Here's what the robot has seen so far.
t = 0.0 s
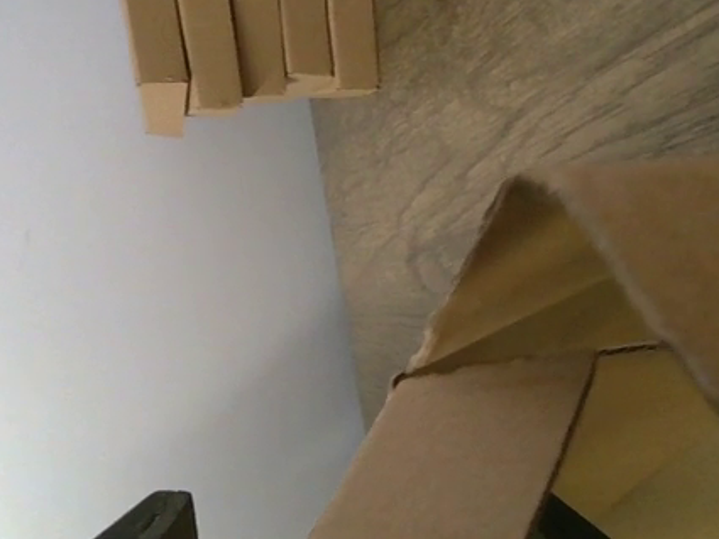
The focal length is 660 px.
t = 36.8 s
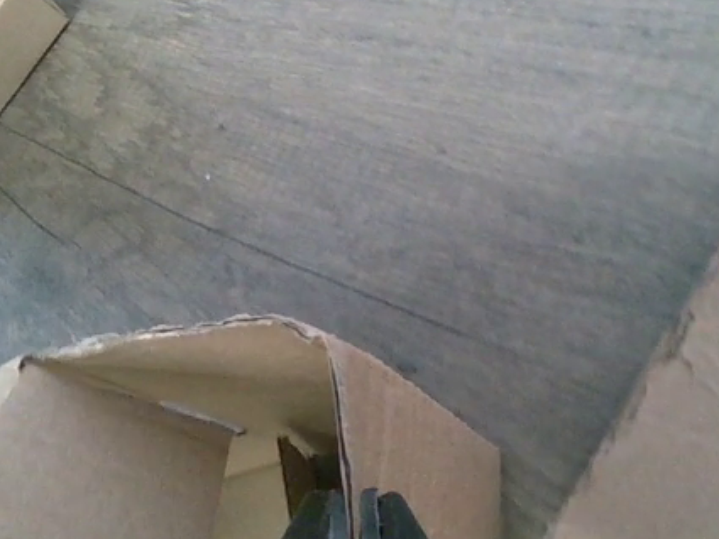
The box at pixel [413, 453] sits 117 millimeters from the camera.
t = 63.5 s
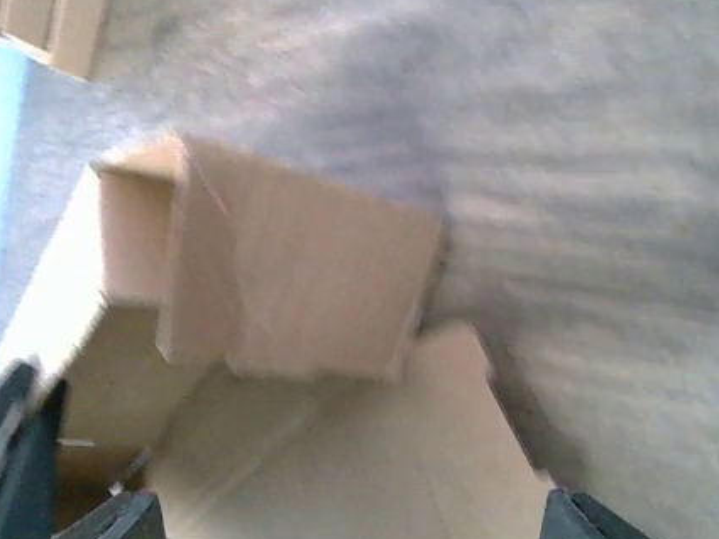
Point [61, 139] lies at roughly 531 millimeters from the camera.
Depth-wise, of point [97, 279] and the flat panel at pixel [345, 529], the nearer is point [97, 279].
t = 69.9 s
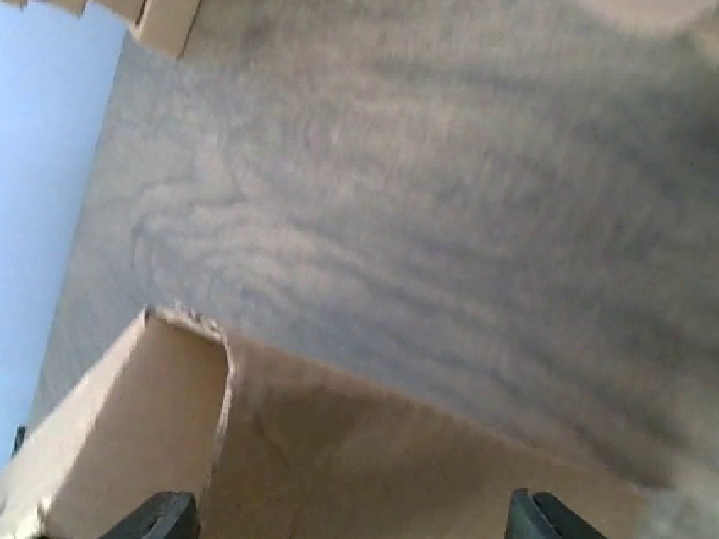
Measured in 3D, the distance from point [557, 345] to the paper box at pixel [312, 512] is 75 millimeters.
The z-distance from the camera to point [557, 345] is 156 millimeters.
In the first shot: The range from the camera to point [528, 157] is 307 millimeters.
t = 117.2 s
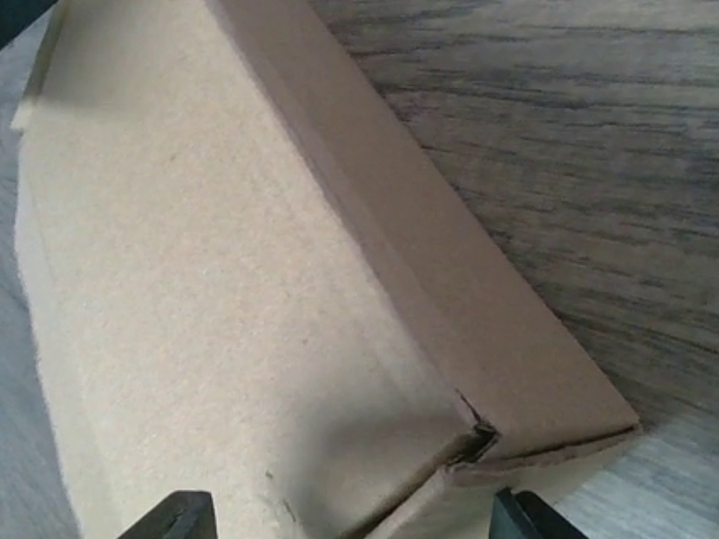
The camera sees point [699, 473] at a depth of 112 millimeters.
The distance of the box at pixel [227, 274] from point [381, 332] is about 39 millimeters.
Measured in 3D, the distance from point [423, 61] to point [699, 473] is 108 millimeters.
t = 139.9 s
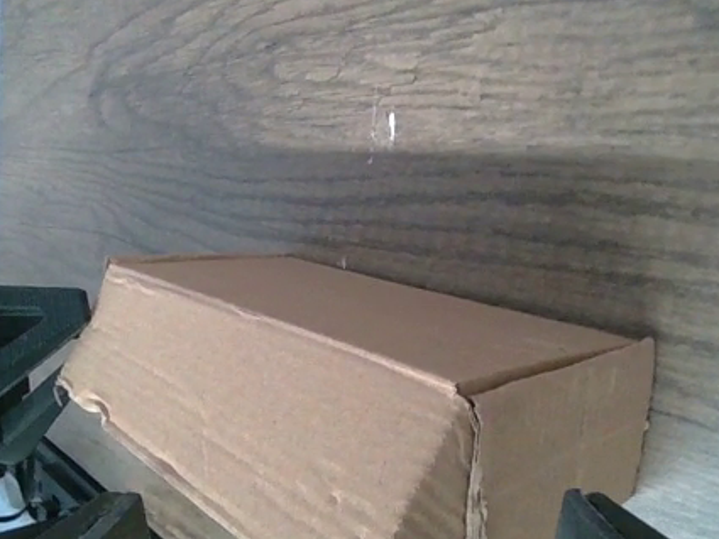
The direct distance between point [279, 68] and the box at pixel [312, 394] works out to 211 millimeters.
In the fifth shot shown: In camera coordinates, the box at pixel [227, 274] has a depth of 119 millimeters.
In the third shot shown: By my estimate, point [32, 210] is 576 millimeters from the camera.
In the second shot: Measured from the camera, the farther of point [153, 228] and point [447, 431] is point [153, 228].
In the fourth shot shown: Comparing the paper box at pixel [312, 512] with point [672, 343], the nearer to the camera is the paper box at pixel [312, 512].
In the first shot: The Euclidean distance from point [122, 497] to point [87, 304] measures 202 millimeters.
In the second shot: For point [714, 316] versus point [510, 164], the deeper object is point [510, 164].
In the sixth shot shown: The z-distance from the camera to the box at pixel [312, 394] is 161 millimeters.
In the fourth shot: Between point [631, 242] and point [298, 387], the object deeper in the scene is point [631, 242].
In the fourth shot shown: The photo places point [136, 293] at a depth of 439 millimeters.
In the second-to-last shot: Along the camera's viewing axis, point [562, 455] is 96 millimeters out.
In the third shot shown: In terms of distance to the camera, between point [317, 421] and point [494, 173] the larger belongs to point [317, 421].
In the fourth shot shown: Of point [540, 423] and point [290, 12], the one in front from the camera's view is point [540, 423].
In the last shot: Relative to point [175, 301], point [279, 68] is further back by 108 millimeters.
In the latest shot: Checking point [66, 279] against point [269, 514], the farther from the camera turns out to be point [66, 279].
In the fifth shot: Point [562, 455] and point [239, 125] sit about 79 millimeters from each other.
